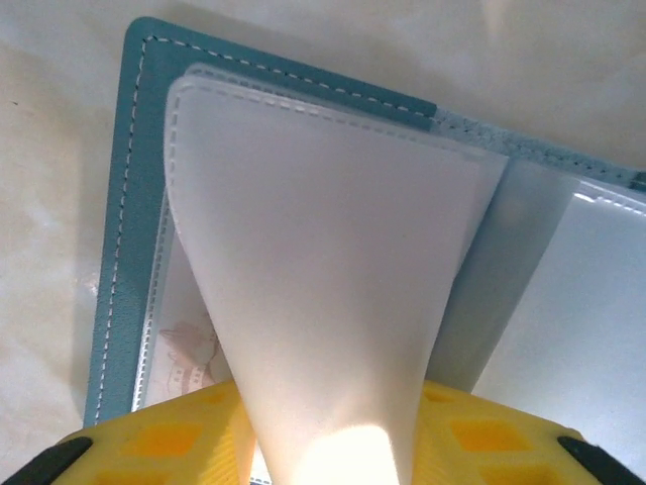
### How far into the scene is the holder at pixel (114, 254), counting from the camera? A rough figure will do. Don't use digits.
eighty-nine millimetres

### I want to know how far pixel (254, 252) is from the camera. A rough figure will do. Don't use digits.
seventy-one millimetres

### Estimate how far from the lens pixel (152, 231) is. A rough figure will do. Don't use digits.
eighty-seven millimetres

